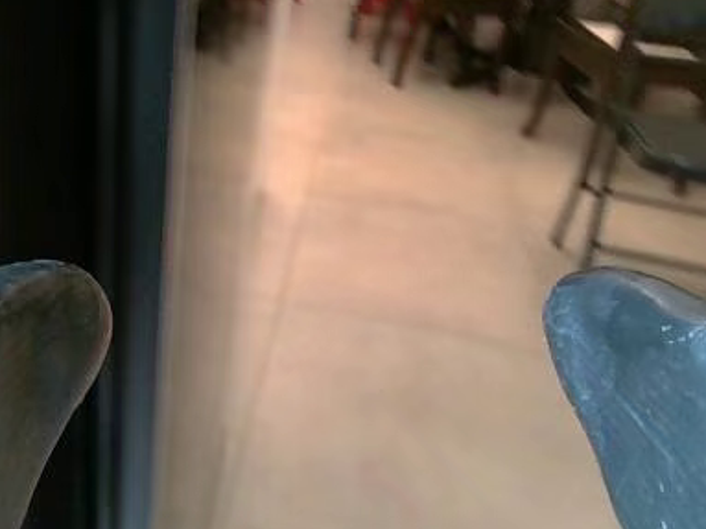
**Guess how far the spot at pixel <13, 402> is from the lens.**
7.3 cm

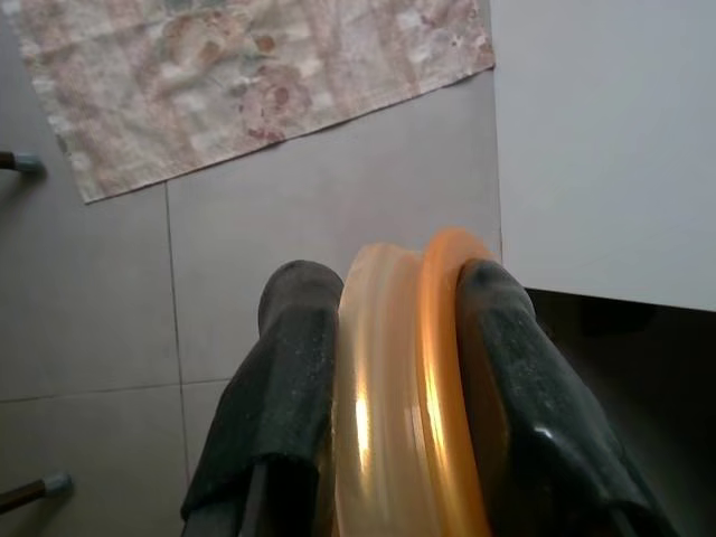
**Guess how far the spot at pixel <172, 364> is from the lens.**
65.1 cm

